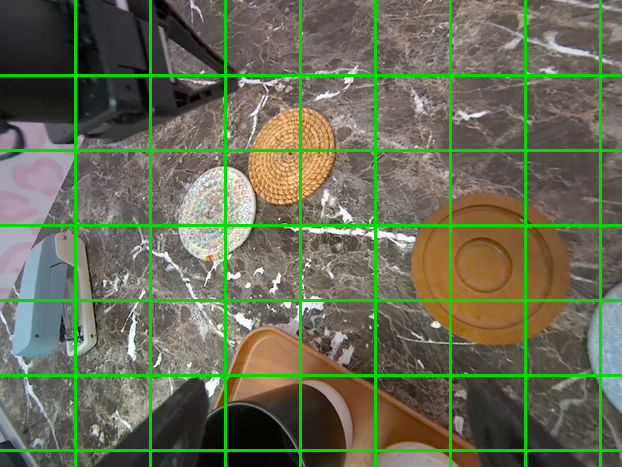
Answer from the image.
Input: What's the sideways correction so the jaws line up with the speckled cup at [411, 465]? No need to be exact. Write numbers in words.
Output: Two inches to the right.
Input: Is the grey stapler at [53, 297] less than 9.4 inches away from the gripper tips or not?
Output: Nope.
